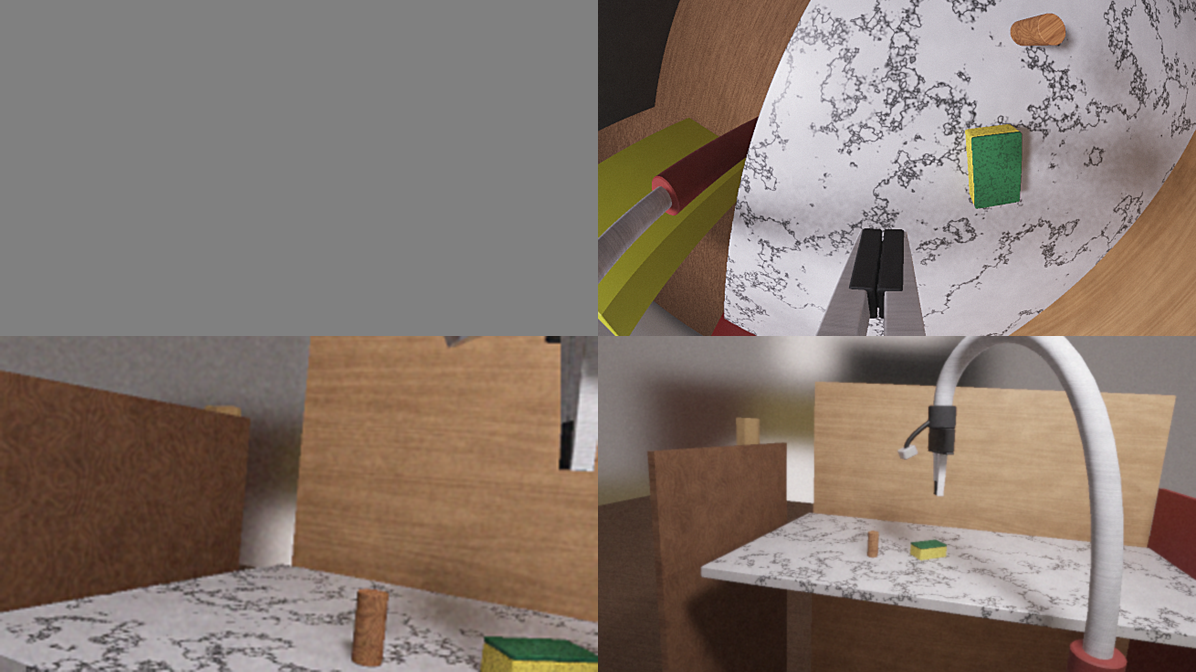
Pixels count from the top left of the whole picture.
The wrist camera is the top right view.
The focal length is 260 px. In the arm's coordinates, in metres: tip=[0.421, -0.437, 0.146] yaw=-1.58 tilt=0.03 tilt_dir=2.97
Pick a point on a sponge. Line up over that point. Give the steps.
Sponge: at (994, 164)
Going straight down, the gripper lands at: (898, 128)
Gap right in the image ~ 0.115 m
Gap up in the image ~ -0.030 m
Image right, in the arm's axes = (cos(yaw), sin(yaw)) = (cos(-1.58), sin(-1.58)) = (-0.009, -1.000)
Image up, in the arm's axes = (-sin(yaw), cos(yaw)) = (1.000, -0.009)
Move = gap right * image right + gap up * image up = 0.115 * (-0.009, -1.000) + (-0.030) * (1.000, -0.009) = (-0.031, -0.115) m
Goal = tip + move = (0.421, -0.437) + (-0.031, -0.115) = (0.390, -0.552) m
Distance to move = sqrt((-0.031)**2 + (-0.115)**2) = 0.119 m
Lined up before the move (within 0.02 m)? 0.119 >= 0.02, so no
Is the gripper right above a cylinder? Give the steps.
Cylinder: at (1038, 30)
Going straight down, the gripper lands at: (898, 128)
Gap right in the image ~ 0.134 m
Gap up in the image ~ 0.125 m
Image right, in the arm's axes = (cos(yaw), sin(yaw)) = (cos(-1.58), sin(-1.58)) = (-0.009, -1.000)
Image up, in the arm's axes = (-sin(yaw), cos(yaw)) = (1.000, -0.009)
Move = gap right * image right + gap up * image up = 0.134 * (-0.009, -1.000) + 0.125 * (1.000, -0.009) = (0.124, -0.135) m
Goal = tip + move = (0.421, -0.437) + (0.124, -0.135) = (0.545, -0.572) m
Distance to move = sqrt(0.124**2 + (-0.135)**2) = 0.183 m
Lined up (within 0.02 m)? 0.183 >= 0.02, so no
